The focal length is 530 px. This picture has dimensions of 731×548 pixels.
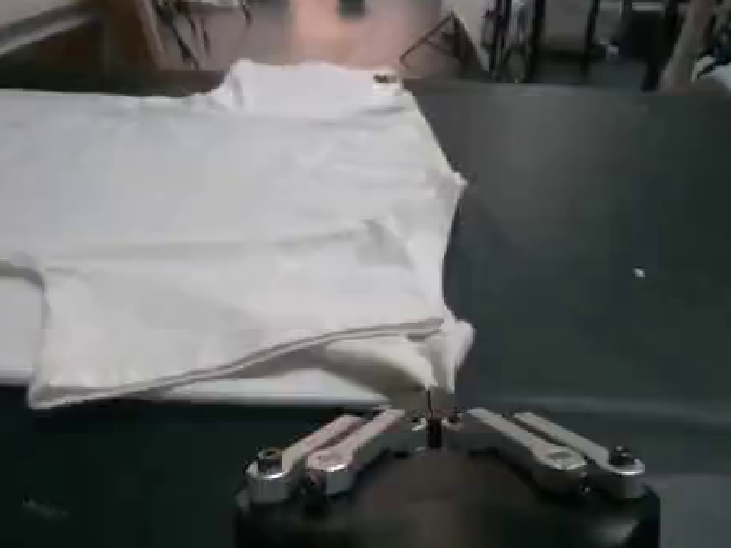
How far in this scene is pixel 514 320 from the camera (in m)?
0.275

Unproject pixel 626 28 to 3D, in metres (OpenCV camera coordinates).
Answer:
(1.755, -1.650, 3.400)

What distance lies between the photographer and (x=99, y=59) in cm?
114.8

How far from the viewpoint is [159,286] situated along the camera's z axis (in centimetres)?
29.9

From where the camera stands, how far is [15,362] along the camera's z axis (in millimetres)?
262

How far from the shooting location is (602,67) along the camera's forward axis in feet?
10.109

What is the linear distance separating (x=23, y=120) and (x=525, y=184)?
449mm

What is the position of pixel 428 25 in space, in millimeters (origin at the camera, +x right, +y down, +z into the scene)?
(480, -1876, 3940)

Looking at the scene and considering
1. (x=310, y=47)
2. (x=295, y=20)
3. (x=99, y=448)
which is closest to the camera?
(x=99, y=448)

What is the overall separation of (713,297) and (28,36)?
1093 millimetres

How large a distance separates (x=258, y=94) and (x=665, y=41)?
2.104m

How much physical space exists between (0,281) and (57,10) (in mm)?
896

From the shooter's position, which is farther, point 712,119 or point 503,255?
point 712,119

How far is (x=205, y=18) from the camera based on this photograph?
13.749ft

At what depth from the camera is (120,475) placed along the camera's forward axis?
21.9cm

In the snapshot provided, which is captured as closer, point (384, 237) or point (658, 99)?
point (384, 237)

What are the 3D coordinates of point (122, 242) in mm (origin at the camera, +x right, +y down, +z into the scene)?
(-150, -19, 336)

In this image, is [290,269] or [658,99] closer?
[290,269]

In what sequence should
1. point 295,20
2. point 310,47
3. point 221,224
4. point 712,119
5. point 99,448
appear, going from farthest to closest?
point 295,20 → point 310,47 → point 712,119 → point 221,224 → point 99,448

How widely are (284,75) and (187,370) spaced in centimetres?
39.6

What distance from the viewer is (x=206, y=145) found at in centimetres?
44.6

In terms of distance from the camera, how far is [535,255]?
319 mm

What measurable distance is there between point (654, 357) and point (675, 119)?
1.063 ft
